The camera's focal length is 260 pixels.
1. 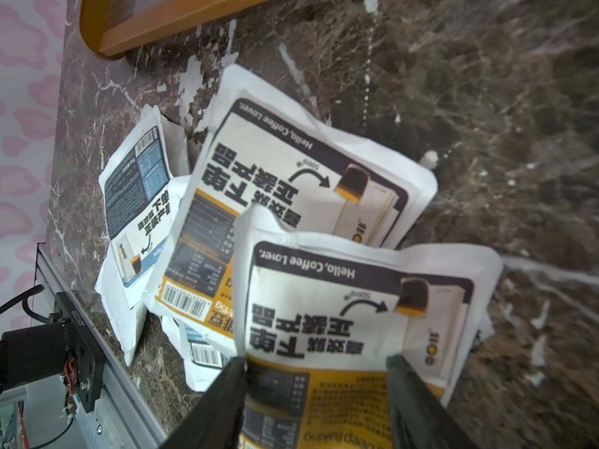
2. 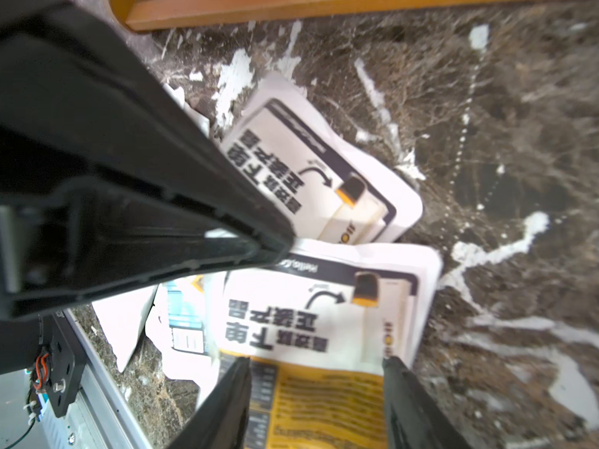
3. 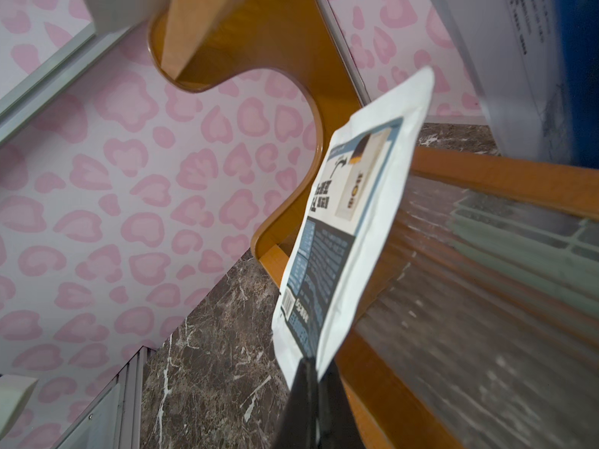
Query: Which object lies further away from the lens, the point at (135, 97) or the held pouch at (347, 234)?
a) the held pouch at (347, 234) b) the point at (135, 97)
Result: b
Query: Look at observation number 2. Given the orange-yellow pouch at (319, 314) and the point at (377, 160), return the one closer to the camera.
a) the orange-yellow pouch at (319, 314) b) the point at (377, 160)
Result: a
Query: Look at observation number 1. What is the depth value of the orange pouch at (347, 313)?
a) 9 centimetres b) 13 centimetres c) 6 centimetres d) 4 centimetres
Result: a
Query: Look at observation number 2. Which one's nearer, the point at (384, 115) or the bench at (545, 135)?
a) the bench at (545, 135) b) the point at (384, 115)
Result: a
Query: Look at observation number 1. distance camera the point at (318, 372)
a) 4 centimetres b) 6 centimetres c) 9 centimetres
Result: c
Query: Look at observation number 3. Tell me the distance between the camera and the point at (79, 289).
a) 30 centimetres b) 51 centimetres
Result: b
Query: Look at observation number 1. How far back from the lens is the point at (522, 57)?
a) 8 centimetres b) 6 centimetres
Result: a
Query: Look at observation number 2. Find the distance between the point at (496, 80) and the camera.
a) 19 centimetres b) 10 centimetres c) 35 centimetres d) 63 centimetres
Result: b
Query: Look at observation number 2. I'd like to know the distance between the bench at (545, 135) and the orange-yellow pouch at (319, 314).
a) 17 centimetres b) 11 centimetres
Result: b
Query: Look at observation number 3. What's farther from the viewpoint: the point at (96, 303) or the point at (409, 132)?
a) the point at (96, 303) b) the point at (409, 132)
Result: a
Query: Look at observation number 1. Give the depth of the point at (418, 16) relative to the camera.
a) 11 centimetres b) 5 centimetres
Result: a
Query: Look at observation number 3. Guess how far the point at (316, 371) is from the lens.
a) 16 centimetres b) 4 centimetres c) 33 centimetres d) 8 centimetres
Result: d
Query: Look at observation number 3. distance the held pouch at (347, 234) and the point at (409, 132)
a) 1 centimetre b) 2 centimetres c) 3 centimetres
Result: c
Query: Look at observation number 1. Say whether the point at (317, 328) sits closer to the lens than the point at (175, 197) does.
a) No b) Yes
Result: b
